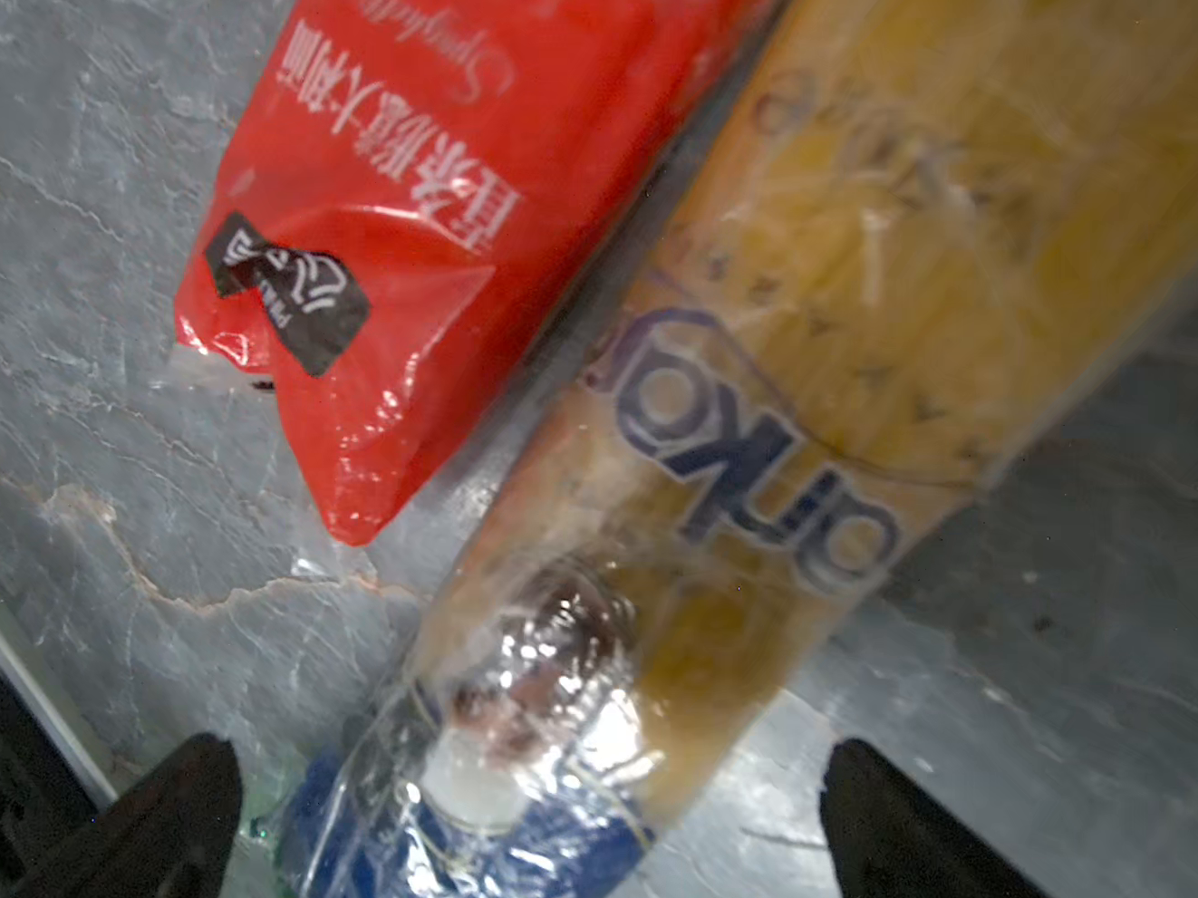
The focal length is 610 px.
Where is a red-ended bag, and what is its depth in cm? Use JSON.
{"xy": [492, 67], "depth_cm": 9.8}
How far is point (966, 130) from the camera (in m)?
0.080
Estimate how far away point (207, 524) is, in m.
0.177
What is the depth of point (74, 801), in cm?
20.6
